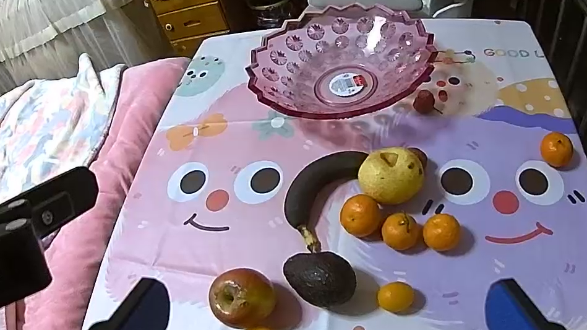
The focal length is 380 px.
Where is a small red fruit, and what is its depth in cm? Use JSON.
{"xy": [424, 101], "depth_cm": 50.9}
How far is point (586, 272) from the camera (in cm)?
34.4
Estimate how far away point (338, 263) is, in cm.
36.5
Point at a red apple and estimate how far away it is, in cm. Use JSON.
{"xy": [242, 297], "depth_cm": 35.0}
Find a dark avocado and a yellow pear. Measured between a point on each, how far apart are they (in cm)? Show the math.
Dark avocado: at (320, 277), depth ≈ 36.0 cm
Yellow pear: at (391, 174), depth ≈ 40.3 cm
Offset in the image plane ≈ 12.5 cm
Depth offset = 40.3 - 36.0 = 4.3 cm
Total distance = √(offset in the image plane² + depth offset²) = √(12.5² + 4.3²) = 13.2 cm
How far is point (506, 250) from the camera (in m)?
0.384
